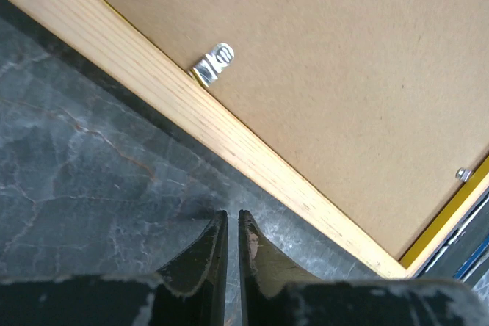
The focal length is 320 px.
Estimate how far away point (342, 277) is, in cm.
22.8
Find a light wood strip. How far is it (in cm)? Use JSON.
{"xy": [83, 21], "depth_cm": 8.5}
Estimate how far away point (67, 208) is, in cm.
12.0
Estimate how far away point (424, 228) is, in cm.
24.1
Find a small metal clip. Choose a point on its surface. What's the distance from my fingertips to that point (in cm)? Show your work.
Where the fingertips would meet: at (231, 216), depth ≈ 14.9 cm
Small metal clip: at (206, 71), depth ≈ 11.2 cm
Forward = object depth - fingertip depth = 11.2 - 14.9 = -3.7 cm
Right of the fingertips ≈ -0.8 cm
Down from the fingertips ≈ -5.6 cm
Total distance = √(forward² + right² + down²) = √((-3.7)² + (-0.8)² + (-5.6)²) = 6.8 cm
